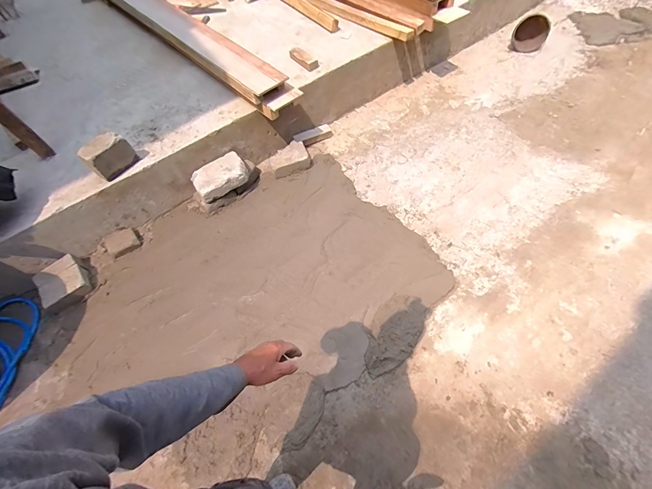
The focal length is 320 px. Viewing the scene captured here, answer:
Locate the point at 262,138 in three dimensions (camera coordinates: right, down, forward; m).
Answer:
(-0.394, -0.655, 1.957)

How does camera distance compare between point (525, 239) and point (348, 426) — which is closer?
point (348, 426)

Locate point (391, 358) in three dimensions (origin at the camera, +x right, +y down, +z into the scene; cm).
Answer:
(27.7, 48.1, 134.2)

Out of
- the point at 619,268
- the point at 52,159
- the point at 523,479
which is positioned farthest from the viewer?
the point at 52,159

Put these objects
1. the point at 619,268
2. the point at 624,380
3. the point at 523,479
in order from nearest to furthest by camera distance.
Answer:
the point at 523,479, the point at 624,380, the point at 619,268

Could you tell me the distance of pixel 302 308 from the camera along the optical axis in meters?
1.549

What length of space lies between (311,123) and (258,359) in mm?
1819

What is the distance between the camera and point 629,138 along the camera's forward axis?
2.043 m

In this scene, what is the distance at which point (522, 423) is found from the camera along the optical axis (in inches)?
48.11

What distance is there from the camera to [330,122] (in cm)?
226.0

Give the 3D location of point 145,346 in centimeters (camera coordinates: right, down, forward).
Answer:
(-86.6, 48.9, 152.3)

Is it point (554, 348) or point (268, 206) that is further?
point (268, 206)

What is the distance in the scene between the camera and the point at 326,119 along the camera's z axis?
88.29 inches

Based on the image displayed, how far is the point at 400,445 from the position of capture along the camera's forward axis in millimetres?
1184

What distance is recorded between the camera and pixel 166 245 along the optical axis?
1.766 metres

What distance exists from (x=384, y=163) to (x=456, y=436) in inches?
58.76

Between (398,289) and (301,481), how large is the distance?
2.835ft

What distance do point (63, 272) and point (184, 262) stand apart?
2.109ft

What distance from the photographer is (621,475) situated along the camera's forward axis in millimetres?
1124

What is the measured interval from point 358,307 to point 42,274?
5.622ft

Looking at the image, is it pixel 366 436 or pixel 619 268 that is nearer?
pixel 366 436

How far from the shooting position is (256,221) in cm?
184.0

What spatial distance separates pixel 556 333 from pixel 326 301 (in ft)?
3.319
